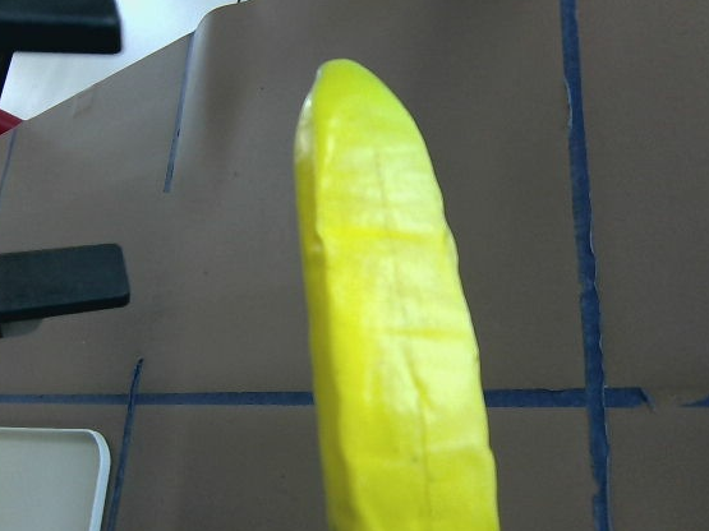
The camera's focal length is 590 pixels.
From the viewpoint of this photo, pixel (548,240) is 14 in away.
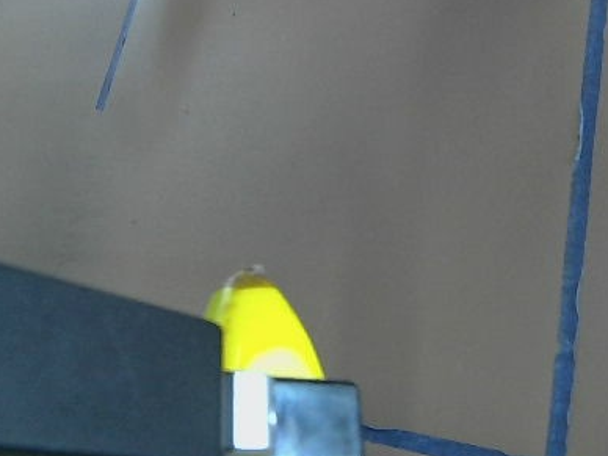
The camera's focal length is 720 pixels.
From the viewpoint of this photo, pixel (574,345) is 14 in away.
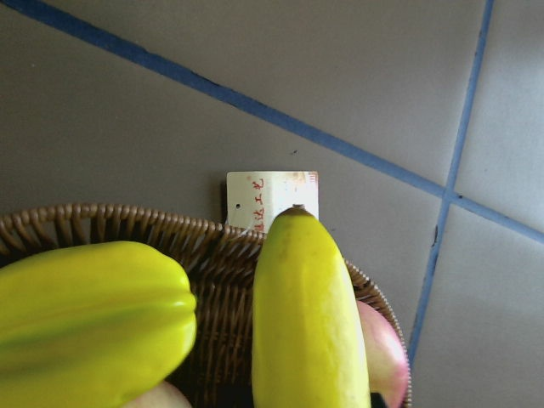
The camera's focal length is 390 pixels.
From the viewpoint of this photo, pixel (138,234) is 8 in away.
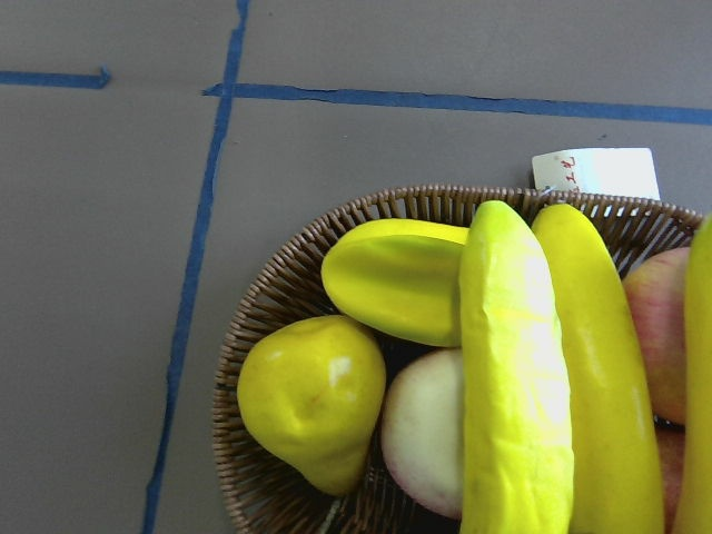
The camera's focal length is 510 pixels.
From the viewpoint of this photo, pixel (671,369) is 8 in away.
